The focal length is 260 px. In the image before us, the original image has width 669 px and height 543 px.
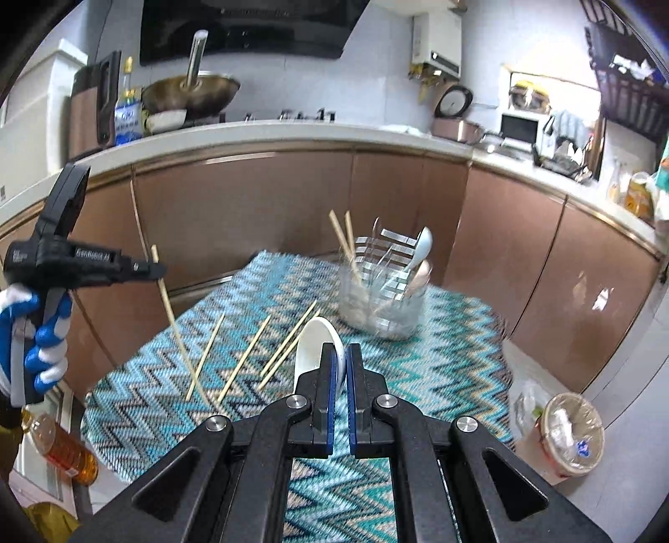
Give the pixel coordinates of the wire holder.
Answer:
[382, 293]

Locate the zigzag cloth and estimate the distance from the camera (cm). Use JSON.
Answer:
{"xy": [438, 359], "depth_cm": 38.6}

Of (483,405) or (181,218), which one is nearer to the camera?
(483,405)

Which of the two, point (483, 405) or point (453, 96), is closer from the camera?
point (483, 405)

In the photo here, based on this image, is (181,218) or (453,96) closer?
(181,218)

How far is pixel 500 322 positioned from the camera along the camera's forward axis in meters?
0.47

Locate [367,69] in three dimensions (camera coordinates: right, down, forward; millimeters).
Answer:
(139, -1128, 999)

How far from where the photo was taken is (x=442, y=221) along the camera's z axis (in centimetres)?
100.1

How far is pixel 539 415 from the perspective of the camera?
0.64m

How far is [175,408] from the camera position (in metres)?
0.28

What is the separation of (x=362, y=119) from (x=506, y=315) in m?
1.19

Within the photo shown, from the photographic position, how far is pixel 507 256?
892 mm

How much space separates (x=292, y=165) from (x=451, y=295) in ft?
1.59

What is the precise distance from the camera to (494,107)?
1.10 m

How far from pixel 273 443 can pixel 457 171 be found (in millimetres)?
1096

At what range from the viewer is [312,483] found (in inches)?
8.63

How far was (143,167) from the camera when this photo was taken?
0.39 metres

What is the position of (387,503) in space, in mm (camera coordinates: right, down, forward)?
(51, 238, 201)

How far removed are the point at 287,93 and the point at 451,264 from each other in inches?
44.00
